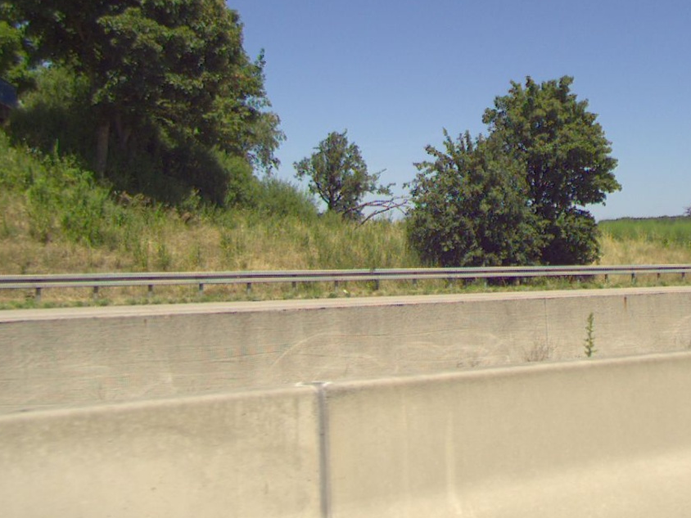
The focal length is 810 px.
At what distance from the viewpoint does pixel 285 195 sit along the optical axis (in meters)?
35.6

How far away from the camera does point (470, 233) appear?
33896 mm

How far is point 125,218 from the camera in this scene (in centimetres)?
2689

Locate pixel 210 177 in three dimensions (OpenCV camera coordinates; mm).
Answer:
(-5685, -3417, 35148)

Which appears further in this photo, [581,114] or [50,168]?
[581,114]

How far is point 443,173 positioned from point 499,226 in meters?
2.98

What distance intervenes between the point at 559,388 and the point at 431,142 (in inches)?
1189

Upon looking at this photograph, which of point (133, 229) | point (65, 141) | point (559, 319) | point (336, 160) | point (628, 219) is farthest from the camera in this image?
point (336, 160)

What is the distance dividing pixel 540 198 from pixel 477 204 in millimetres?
5016

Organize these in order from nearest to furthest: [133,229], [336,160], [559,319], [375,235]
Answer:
[559,319] < [133,229] < [375,235] < [336,160]

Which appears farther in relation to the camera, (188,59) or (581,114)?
(581,114)

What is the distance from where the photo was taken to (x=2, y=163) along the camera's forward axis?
27.2 meters

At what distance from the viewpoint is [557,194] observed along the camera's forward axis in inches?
1391

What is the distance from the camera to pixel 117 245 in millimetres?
25798

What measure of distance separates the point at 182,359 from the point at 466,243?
26.6 meters

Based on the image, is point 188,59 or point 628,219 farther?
point 628,219

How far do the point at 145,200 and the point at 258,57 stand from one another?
2147cm

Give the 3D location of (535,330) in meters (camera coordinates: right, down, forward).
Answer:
(1.50, 0.54, 6.28)

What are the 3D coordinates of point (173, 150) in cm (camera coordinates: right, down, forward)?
(-742, -458, 3596)

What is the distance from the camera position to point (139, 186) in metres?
29.9

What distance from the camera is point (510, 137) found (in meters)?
35.0

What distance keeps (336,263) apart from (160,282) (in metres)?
6.67

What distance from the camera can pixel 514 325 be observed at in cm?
624
